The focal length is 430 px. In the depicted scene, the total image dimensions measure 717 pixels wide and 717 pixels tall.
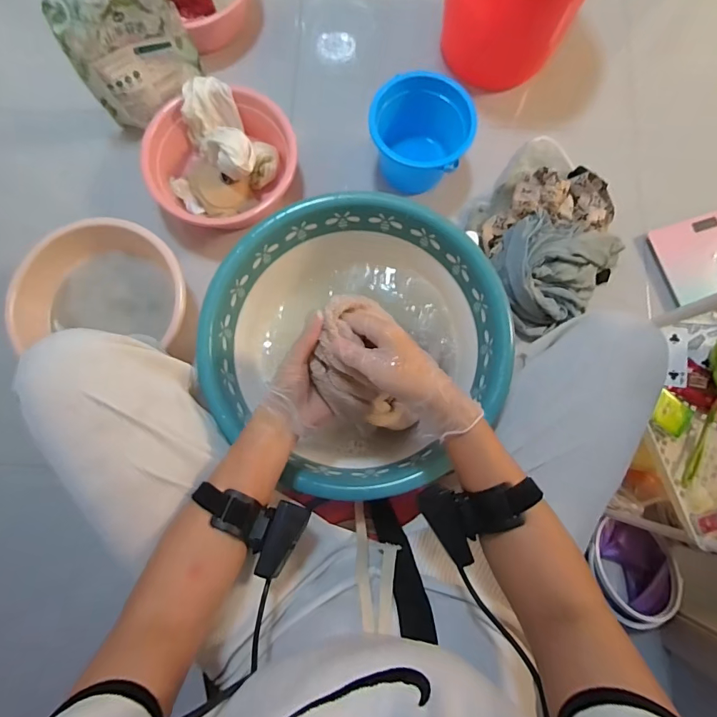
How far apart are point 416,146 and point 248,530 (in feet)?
2.704

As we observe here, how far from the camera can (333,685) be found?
25.1 centimetres

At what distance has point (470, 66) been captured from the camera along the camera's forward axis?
95.0 cm

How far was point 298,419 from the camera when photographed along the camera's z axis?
0.442m

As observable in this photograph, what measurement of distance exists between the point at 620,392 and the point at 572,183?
0.632 metres

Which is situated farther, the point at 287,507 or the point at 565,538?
the point at 287,507

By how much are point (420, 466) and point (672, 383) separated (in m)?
0.399

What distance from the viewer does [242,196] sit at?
0.914 metres

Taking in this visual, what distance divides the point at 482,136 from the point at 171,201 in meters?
0.799

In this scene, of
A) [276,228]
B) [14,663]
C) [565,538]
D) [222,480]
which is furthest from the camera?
[14,663]

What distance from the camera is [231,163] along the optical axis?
2.750 feet

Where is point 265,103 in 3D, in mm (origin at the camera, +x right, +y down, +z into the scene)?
(-189, -518, 880)

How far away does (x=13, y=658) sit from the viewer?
3.397 feet

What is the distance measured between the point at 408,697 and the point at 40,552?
1.255m

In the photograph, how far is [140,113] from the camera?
0.916 m

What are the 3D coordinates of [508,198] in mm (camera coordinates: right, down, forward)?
(312, -332, 900)

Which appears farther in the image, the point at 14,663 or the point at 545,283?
the point at 14,663

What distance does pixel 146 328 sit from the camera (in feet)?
2.929

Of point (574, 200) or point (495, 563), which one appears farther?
point (574, 200)

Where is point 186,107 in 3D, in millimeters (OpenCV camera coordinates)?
(-348, -506, 875)

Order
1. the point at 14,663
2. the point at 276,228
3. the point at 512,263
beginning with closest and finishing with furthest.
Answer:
the point at 276,228 → the point at 512,263 → the point at 14,663

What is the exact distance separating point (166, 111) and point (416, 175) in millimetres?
528

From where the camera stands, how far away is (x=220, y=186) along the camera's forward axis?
89.0 centimetres
